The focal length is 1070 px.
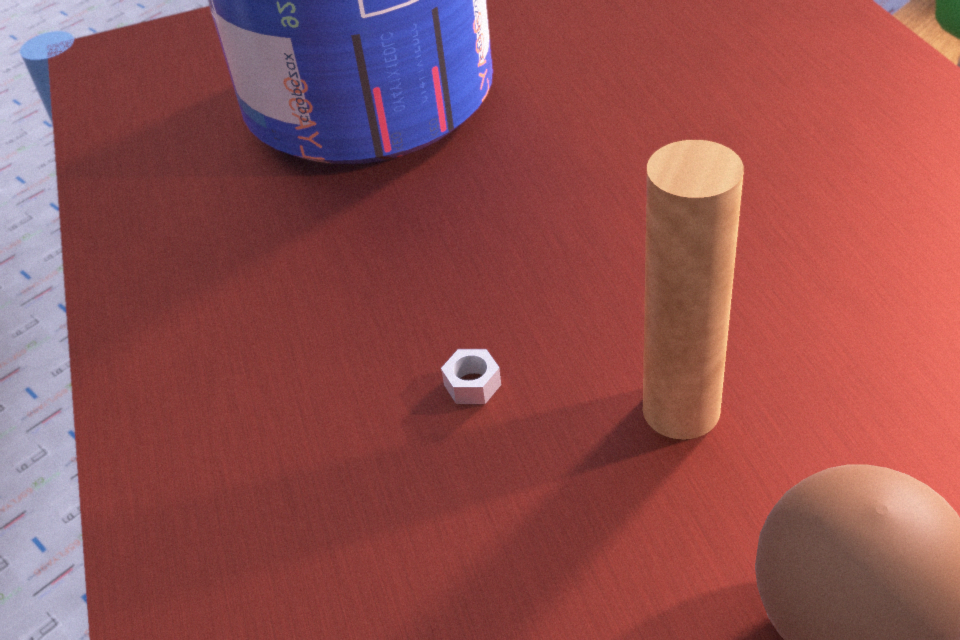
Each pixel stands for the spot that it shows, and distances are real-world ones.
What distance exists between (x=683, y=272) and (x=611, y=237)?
0.306ft

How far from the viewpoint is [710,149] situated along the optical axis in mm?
216

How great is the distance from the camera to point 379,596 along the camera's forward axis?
0.771ft

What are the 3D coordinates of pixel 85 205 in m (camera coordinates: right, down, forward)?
(-0.128, -0.037, 0.347)

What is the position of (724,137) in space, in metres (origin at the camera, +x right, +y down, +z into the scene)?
(0.078, -0.058, 0.340)

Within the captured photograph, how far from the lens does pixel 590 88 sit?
0.37 metres

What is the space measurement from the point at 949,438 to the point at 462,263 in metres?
0.14

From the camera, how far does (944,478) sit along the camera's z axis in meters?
0.24

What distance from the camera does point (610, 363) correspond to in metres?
0.28

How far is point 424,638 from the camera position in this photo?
0.744 feet

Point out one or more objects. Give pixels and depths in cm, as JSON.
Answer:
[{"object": "nut", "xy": [468, 366], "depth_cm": 27.7}, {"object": "ball", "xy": [861, 559], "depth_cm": 18.8}]

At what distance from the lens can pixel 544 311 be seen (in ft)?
0.96

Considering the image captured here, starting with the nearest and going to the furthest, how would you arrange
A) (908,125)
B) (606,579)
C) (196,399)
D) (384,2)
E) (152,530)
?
1. (606,579)
2. (152,530)
3. (196,399)
4. (384,2)
5. (908,125)

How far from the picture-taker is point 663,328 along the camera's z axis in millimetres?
234

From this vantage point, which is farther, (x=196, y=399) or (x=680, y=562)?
(x=196, y=399)

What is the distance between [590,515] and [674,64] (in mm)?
190

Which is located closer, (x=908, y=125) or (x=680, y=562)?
(x=680, y=562)

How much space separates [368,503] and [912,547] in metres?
0.12
